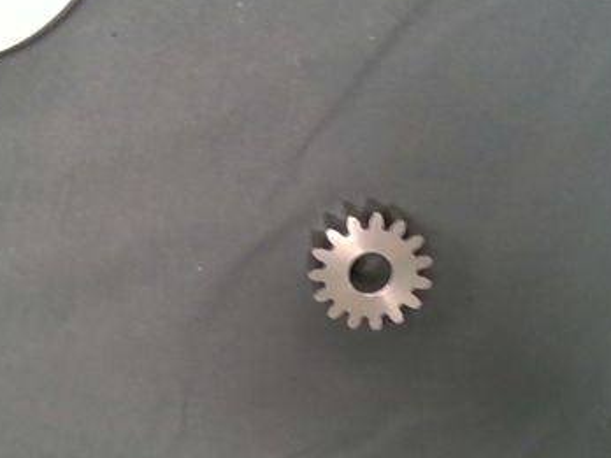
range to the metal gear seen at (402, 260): 0.249 meters.
